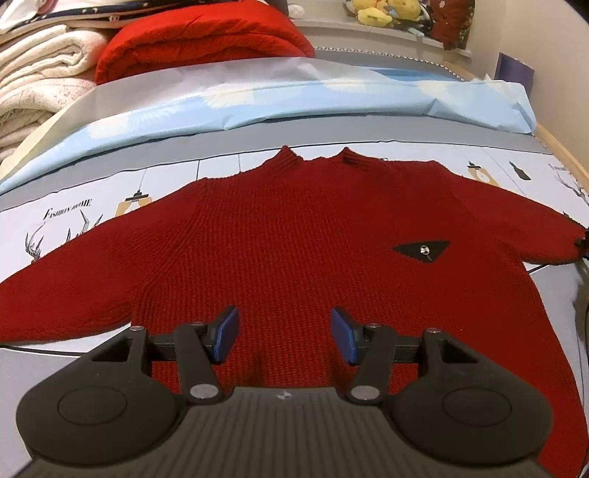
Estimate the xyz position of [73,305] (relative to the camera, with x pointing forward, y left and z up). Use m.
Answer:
(0.250, 0.254, -0.070)

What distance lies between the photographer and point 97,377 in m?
0.055

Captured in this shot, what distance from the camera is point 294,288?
0.263m

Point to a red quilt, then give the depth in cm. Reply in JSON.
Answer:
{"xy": [199, 40], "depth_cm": 48.0}

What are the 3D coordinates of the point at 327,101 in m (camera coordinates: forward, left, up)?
(0.548, -0.089, 0.322)

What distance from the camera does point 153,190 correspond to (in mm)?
388

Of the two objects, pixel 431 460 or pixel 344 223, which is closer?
pixel 431 460

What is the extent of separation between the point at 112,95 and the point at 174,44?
0.188 m

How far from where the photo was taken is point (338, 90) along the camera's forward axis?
58.4cm

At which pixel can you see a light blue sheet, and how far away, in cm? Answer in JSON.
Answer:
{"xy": [295, 96], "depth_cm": 56.1}

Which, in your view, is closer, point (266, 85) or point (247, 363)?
point (247, 363)

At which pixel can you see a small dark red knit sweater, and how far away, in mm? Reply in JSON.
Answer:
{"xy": [306, 235], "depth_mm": 300}

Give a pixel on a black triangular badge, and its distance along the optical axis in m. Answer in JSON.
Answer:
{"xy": [422, 251], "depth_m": 0.298}

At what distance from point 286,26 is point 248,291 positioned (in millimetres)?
654

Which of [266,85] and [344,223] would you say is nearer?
[344,223]

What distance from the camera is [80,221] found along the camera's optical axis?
349 millimetres

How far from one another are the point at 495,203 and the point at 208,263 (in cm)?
45.0

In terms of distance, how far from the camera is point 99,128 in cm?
49.1

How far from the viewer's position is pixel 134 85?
1.627ft

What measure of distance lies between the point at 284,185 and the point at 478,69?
4.733 ft

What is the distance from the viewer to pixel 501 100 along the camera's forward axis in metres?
0.598
